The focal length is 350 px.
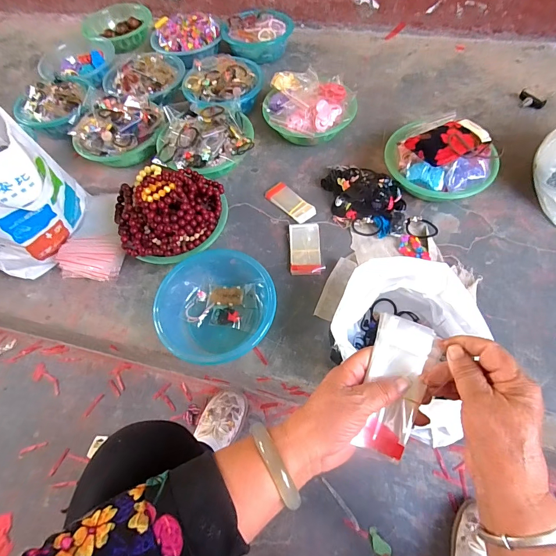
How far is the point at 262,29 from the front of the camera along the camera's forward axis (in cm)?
108.3

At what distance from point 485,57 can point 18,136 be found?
1280 millimetres

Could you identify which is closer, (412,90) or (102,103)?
(102,103)

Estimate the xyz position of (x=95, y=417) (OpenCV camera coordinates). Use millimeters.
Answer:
(-434, 332, 822)

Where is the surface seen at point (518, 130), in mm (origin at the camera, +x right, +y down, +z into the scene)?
(629, -386, 906)

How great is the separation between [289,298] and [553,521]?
52.6 cm

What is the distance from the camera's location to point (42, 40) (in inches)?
54.06

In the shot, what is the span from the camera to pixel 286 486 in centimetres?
28.2

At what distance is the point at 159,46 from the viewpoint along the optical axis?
107.6 cm

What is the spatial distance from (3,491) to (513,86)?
1658 millimetres

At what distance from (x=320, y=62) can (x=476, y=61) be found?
1.572ft

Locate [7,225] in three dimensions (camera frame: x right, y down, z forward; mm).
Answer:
(-502, -97, 643)

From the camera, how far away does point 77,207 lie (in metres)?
0.799

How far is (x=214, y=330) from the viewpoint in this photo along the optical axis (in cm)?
69.2

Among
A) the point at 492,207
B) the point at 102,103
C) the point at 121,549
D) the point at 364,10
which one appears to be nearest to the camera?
the point at 121,549

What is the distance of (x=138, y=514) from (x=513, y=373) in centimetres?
31.3

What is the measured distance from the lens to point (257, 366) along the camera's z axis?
0.656m

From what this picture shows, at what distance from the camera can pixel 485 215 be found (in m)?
0.788

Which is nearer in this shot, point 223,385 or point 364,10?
point 223,385

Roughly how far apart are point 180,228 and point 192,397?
0.404 meters

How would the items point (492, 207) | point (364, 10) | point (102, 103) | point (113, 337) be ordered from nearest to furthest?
point (113, 337) → point (492, 207) → point (102, 103) → point (364, 10)

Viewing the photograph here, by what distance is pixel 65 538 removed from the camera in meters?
0.252

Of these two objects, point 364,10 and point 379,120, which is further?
point 364,10
